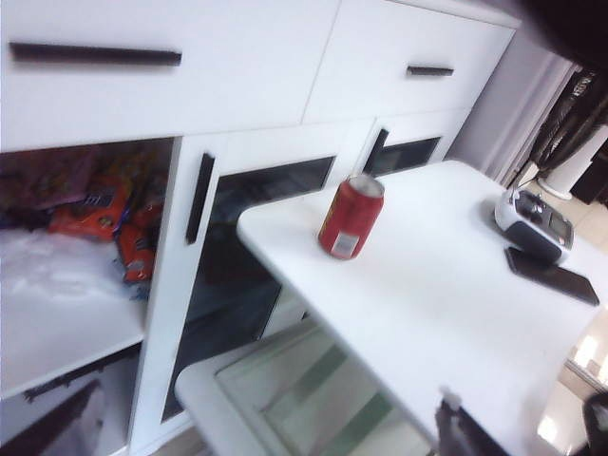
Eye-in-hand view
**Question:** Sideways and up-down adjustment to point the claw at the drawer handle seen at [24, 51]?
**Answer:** Left: 22.3 cm / up: 3.7 cm.

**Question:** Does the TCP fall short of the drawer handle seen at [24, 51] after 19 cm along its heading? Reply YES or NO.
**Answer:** YES.

